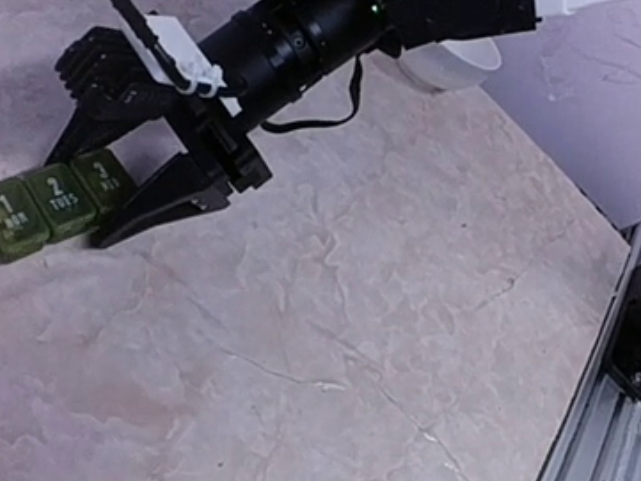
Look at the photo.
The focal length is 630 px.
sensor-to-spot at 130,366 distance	31 centimetres
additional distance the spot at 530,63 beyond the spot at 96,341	43 centimetres
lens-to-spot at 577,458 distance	42 centimetres
